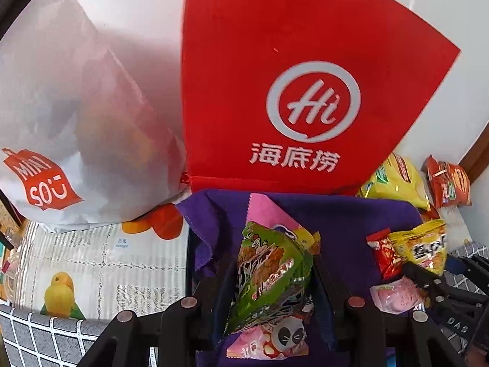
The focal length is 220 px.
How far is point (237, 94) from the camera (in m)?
0.159
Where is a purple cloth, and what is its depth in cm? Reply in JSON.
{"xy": [347, 220], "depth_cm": 29.3}
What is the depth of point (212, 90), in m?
0.152
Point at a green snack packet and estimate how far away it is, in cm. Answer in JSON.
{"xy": [268, 271], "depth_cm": 9.4}
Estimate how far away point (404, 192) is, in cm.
32.5
